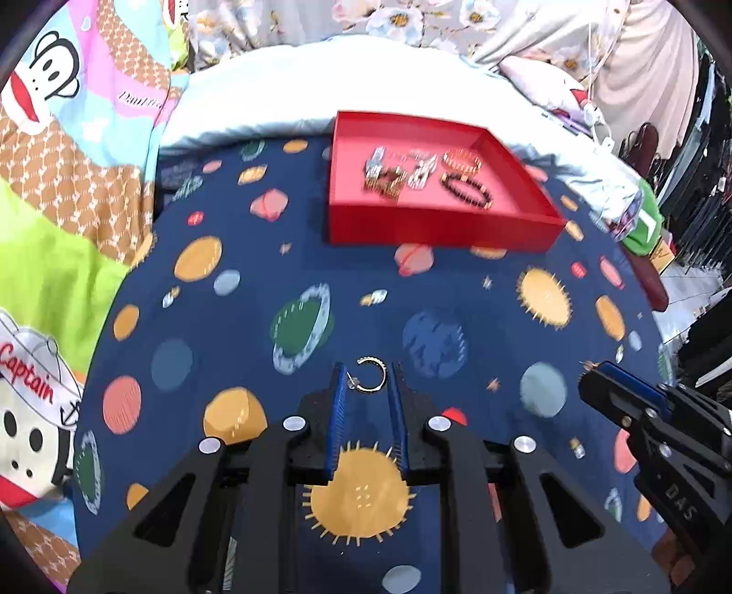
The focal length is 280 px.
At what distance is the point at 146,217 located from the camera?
0.946 feet

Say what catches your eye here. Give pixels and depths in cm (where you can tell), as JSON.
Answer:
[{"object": "gold hoop earring", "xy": [372, 376]}, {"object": "red tray", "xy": [439, 229], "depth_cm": 23.9}, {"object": "cartoon monkey blanket", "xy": [60, 183]}, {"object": "black bead bracelet", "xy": [467, 190]}, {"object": "orange bead bracelet", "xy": [462, 160]}]

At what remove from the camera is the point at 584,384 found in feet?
0.373

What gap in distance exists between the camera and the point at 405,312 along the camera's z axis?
0.712ft

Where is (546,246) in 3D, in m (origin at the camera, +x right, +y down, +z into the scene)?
(0.198, -0.055, 0.262)

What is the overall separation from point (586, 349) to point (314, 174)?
0.360 m

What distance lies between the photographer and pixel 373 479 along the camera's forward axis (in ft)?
0.488

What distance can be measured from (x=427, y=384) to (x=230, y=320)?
0.511 feet

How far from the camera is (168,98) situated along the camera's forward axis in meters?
0.366

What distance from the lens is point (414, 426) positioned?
7.9 centimetres

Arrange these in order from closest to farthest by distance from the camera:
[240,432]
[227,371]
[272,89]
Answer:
[240,432] → [227,371] → [272,89]

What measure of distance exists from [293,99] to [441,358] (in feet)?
1.527

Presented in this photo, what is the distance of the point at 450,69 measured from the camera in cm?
73.5

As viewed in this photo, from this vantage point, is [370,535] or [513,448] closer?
[513,448]

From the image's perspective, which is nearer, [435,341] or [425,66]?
[435,341]

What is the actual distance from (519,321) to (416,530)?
0.186 meters

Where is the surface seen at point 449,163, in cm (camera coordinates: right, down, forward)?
(11.6, -18.7, 35.1)

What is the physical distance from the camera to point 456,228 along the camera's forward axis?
0.785 ft
